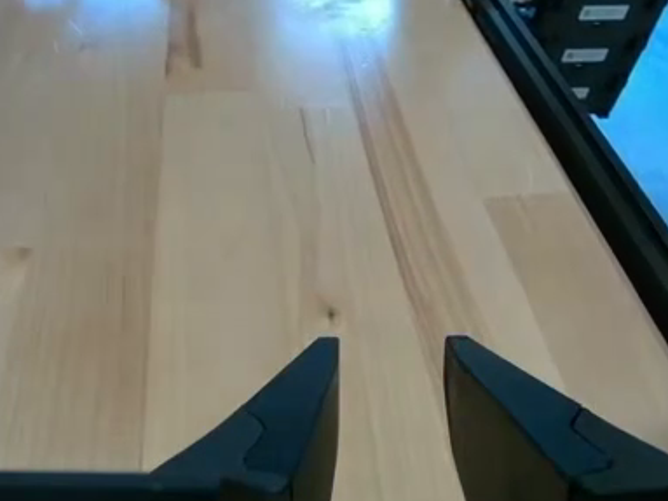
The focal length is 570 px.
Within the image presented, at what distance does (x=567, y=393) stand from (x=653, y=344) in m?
0.043

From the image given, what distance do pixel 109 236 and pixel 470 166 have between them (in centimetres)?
16.2

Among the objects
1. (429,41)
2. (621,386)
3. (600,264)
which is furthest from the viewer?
(429,41)

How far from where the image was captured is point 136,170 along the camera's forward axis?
0.817 feet

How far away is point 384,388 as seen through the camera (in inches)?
7.44

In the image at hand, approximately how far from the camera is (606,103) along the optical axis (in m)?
0.575

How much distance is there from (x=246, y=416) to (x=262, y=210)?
0.172 m

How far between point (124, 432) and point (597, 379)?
160mm

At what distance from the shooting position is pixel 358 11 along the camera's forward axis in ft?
1.162

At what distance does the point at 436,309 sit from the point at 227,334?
3.04 inches

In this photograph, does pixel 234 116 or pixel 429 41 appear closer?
pixel 234 116

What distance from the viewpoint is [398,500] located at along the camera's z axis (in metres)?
0.166

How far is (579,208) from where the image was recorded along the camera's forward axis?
0.252 meters

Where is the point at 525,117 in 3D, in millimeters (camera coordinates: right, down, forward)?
(100, -69, 293)

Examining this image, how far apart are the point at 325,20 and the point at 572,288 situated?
0.222 metres

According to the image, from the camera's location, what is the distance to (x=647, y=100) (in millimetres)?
1481

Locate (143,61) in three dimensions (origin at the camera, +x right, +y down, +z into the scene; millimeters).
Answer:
(-102, -101, 303)

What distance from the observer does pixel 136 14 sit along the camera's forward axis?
333 mm

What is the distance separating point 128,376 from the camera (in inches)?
7.31

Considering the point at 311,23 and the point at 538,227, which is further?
the point at 311,23

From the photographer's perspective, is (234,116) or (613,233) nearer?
(613,233)

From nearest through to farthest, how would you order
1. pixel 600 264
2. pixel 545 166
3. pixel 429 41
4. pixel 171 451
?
pixel 171 451 < pixel 600 264 < pixel 545 166 < pixel 429 41

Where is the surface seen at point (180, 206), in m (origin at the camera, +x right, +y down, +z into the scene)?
(-0.064, -0.018, 0.237)
